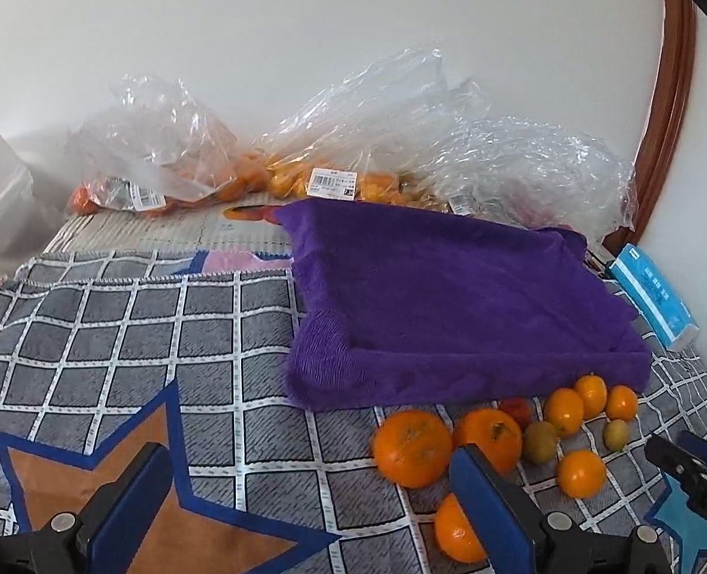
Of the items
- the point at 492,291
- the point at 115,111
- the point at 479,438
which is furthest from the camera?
the point at 492,291

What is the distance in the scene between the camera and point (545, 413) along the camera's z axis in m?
0.216

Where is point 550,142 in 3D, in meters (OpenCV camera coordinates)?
(0.227, -0.174, 0.343)

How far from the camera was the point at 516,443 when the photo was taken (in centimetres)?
16.4

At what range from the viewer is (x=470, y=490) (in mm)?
89

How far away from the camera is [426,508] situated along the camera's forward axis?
0.509 ft

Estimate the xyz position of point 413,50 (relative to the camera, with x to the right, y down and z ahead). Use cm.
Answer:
(7.4, -27.2, 33.9)

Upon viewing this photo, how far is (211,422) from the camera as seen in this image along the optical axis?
0.561 feet

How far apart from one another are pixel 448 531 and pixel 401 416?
0.207 ft

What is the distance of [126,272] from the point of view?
257 mm

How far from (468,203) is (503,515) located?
0.389 metres

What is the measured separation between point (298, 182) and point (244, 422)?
0.308 metres

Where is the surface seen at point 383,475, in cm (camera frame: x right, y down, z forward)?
(1.7, 9.3, 16.1)

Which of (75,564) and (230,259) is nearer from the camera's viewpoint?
(75,564)

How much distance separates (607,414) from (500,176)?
293mm

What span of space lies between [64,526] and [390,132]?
460mm

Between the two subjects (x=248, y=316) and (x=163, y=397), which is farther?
(x=248, y=316)

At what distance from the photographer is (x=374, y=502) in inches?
6.14

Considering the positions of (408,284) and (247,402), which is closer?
(247,402)

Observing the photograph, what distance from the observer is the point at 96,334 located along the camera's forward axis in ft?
0.667

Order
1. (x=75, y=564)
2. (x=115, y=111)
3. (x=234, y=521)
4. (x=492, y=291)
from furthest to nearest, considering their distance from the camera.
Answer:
(x=492, y=291)
(x=115, y=111)
(x=234, y=521)
(x=75, y=564)

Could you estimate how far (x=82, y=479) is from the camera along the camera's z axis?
122 millimetres

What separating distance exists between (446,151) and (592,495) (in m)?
0.397
